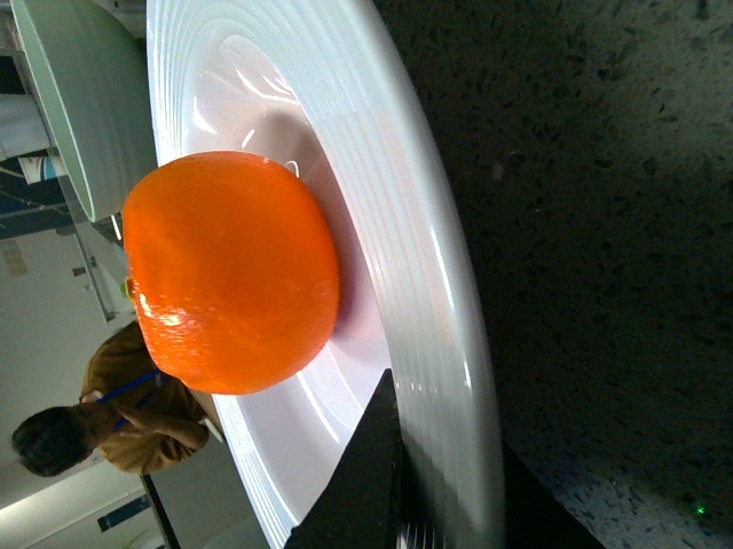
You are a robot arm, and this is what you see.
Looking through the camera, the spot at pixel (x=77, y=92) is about 22.1 cm away.
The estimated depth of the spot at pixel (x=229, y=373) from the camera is 12.0 cm.
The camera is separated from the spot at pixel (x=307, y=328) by 12.5 cm.
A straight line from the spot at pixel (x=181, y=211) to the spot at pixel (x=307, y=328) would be 4.4 cm long.
